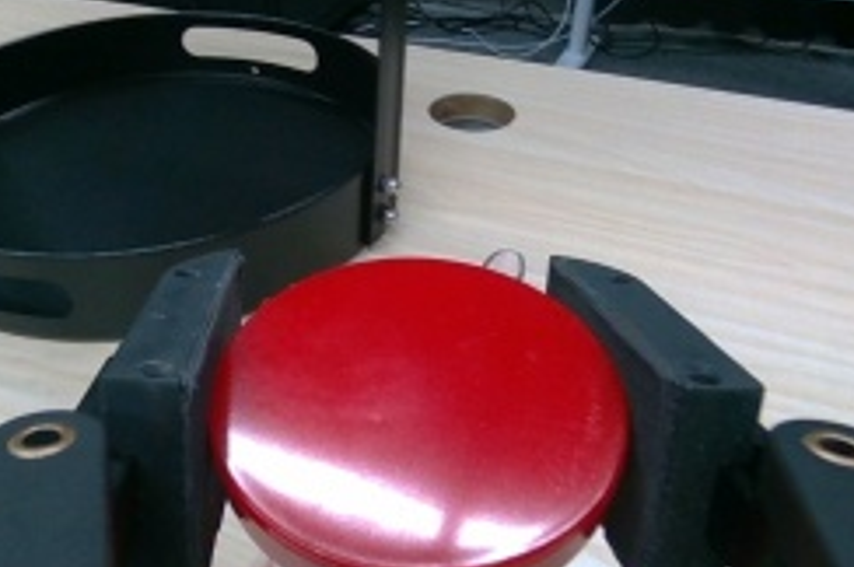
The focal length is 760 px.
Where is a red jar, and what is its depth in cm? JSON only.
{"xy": [421, 421], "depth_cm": 7.2}
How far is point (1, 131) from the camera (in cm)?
43.2
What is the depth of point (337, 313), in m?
0.084
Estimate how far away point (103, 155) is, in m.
0.405
